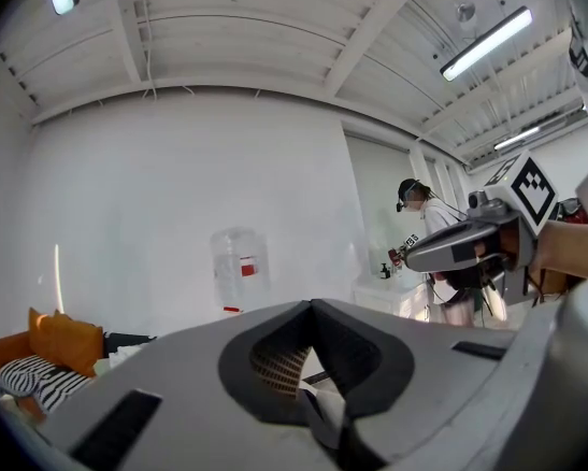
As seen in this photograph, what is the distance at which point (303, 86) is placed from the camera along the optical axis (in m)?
1.244

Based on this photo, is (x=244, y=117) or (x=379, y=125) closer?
(x=244, y=117)

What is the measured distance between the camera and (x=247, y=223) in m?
1.113

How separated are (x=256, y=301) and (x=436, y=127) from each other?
3240 mm

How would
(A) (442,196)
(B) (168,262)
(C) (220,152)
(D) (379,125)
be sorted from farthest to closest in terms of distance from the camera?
(A) (442,196)
(D) (379,125)
(C) (220,152)
(B) (168,262)

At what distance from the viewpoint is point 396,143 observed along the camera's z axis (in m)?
2.030

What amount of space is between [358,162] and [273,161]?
107.1 cm

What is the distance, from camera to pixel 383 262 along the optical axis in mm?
1548

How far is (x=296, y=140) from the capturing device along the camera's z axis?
133.0cm

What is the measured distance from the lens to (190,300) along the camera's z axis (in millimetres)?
935

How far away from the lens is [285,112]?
1344 millimetres

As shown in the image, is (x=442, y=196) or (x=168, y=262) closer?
(x=168, y=262)

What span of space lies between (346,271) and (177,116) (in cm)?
197.1

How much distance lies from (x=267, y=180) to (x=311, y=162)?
446 millimetres

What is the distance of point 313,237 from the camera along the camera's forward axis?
125.1cm

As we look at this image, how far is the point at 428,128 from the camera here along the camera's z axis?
1771mm

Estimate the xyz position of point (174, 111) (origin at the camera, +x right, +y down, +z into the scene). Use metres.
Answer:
(-1.073, -1.061, 1.011)

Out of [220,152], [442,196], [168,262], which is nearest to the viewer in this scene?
[168,262]

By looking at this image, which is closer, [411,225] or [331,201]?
[331,201]

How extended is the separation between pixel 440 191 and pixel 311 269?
120.80 inches

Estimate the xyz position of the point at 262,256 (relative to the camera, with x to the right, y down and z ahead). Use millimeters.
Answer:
(-215, 146, 1113)

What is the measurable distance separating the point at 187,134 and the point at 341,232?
1516mm

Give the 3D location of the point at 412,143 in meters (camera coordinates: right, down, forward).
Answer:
(1.961, -1.503, 2.050)
